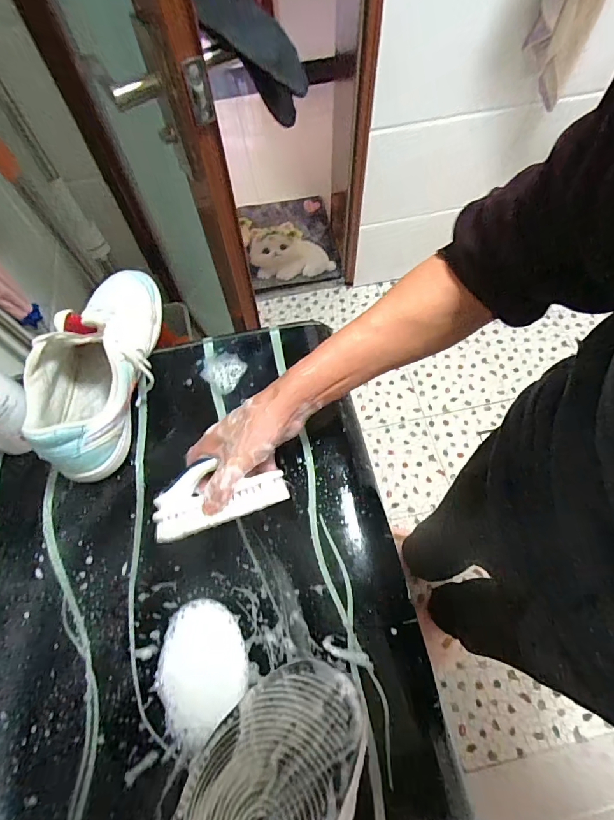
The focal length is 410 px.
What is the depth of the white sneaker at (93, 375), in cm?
47.5
